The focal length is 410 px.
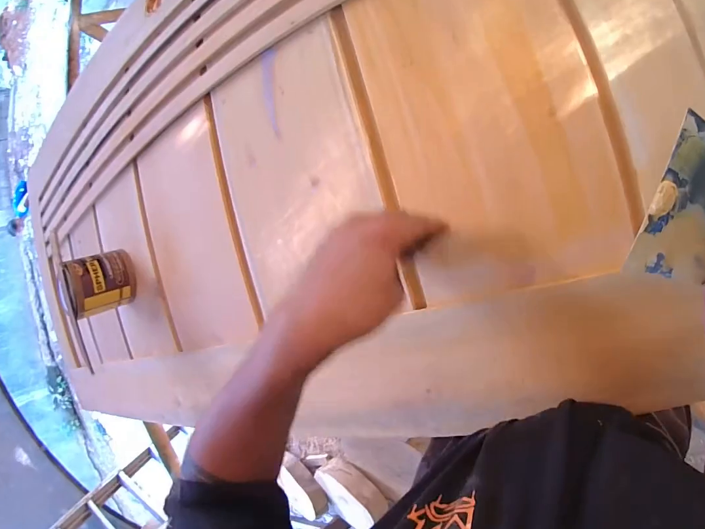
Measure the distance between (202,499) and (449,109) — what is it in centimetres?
37.9

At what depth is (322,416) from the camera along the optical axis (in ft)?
1.509

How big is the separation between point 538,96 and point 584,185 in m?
0.085

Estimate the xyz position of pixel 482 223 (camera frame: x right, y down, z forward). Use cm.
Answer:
(11.3, -3.6, 33.9)

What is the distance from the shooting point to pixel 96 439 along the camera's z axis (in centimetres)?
414.0

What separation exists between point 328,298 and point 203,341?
39.9cm

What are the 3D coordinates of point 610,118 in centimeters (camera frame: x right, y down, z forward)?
(20.6, -12.4, 26.7)

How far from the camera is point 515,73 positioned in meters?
0.298

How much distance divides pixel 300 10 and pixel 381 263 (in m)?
0.327

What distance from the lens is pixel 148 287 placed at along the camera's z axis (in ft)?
2.102

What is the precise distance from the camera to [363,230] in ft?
0.874

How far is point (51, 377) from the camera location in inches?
163.18

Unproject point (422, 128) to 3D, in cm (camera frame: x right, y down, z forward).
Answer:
(6.1, -12.5, 35.2)

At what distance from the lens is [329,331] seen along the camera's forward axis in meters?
0.249

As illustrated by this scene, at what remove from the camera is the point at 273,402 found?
0.815ft

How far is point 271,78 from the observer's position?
0.432 meters
